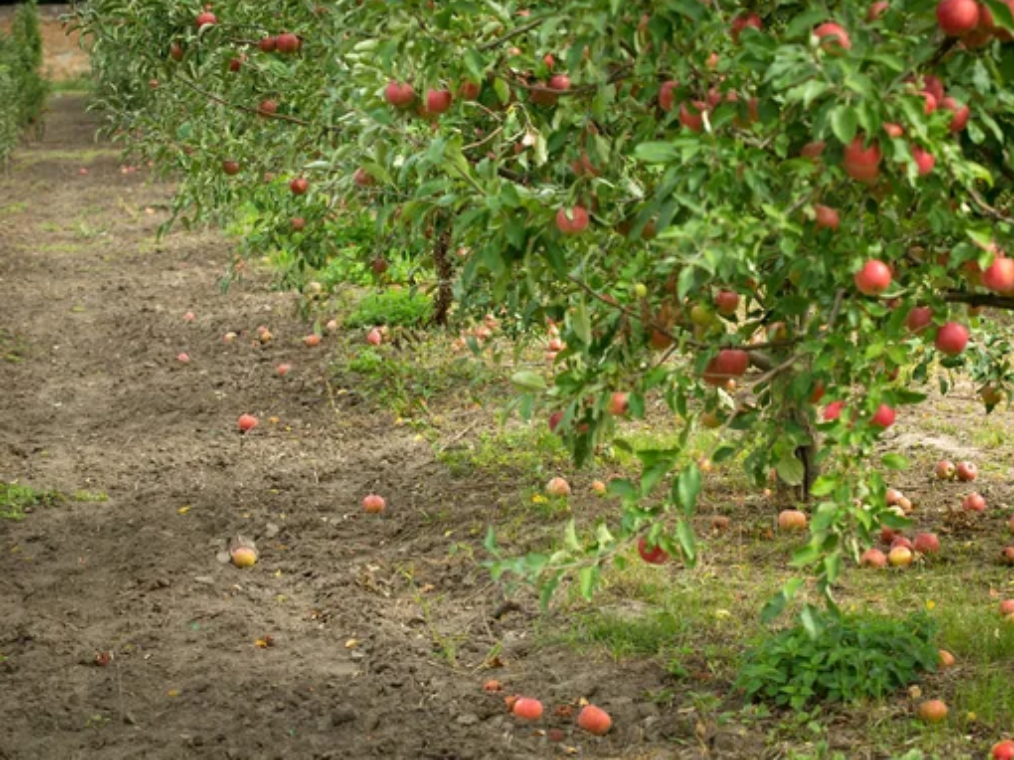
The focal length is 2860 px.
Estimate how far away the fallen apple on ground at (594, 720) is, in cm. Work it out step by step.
Edge pixels: (578, 713), (611, 727)
Actual size ≈ 9.7 cm
Apparent size = √((611 - 578)² + (727 - 713)²) = 36 px
Depth = focal length · actual size / apparent size = 2860 · 9.7 / 36 = 770.6 cm
